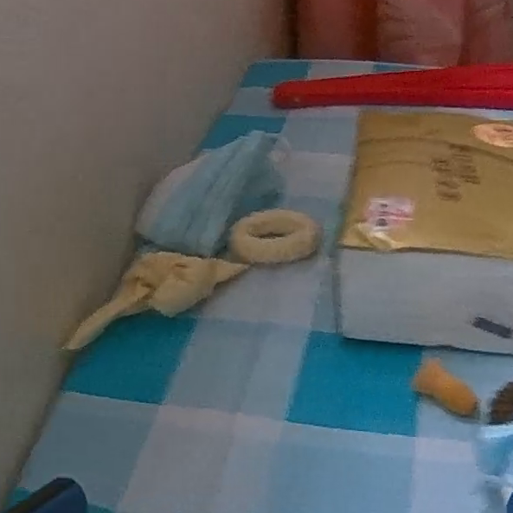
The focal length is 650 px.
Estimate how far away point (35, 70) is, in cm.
24.0
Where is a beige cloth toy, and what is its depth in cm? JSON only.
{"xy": [168, 285], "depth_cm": 31.0}
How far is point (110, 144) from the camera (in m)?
0.32
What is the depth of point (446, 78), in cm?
49.5
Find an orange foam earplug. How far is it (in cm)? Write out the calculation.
Location: (432, 378)
Opposite edges: (417, 371), (478, 408)
Size in the image = √((478 - 417)² + (408 - 371)²) = 71 px
Physical size ≈ 3.1 cm
Depth = focal length × physical size / size in the image = 650 × 3.1 / 71 = 28.4 cm
